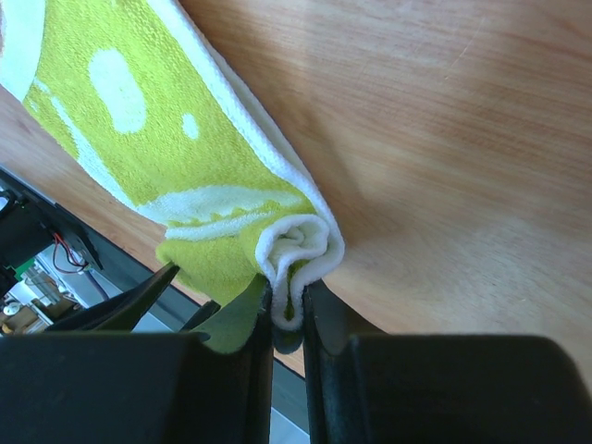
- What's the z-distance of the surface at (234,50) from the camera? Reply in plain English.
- 4.4 in, roughly.
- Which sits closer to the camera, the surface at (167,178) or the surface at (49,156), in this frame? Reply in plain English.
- The surface at (167,178) is the nearer one.
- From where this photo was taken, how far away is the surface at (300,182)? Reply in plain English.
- Approximately 4.7 in.
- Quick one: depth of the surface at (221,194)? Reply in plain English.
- 5.6 in from the camera.
